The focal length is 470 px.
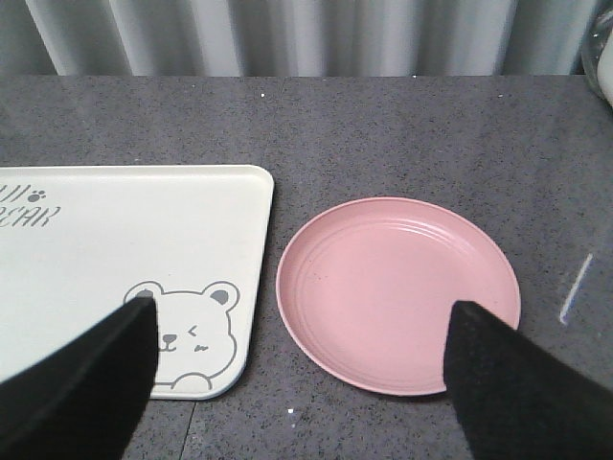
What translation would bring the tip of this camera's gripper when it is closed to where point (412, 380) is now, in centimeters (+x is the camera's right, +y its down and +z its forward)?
(7.8, 9.2, 23.3)

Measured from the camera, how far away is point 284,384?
36.8 cm

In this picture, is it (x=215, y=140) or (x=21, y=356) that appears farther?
(x=215, y=140)

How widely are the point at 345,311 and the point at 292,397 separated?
0.083 metres

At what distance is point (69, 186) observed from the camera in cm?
54.5

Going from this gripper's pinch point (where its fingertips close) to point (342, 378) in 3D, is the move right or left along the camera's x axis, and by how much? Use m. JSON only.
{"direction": "right", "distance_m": 0.025}

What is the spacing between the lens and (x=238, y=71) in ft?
2.341

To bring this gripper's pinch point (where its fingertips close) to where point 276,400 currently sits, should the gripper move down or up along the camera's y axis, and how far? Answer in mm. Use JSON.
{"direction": "down", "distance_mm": 109}

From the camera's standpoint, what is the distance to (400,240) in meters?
0.455

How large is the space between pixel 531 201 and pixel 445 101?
0.676 feet

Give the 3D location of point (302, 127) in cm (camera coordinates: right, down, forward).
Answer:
(-0.6, -11.4, 61.4)

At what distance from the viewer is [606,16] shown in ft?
2.036

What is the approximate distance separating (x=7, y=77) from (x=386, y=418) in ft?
2.521

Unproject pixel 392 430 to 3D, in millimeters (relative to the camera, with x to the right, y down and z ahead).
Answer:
(61, 152, 341)

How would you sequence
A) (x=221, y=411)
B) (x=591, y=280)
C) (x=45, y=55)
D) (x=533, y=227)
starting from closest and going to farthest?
(x=221, y=411) < (x=591, y=280) < (x=533, y=227) < (x=45, y=55)

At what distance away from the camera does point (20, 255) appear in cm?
47.6

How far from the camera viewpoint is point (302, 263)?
43.3cm

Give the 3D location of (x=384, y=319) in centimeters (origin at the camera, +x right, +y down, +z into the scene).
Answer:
(6.5, 8.6, 39.8)

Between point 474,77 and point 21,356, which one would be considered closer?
point 21,356

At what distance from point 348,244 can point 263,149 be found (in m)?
0.194

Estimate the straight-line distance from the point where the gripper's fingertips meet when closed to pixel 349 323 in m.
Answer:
0.286

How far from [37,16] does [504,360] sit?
0.799 m

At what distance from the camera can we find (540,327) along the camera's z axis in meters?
0.393

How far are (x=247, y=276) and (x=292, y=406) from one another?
0.413 ft

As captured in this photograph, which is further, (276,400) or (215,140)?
(215,140)

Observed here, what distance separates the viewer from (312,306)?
0.410m

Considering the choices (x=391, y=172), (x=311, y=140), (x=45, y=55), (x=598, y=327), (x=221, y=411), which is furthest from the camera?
(x=45, y=55)
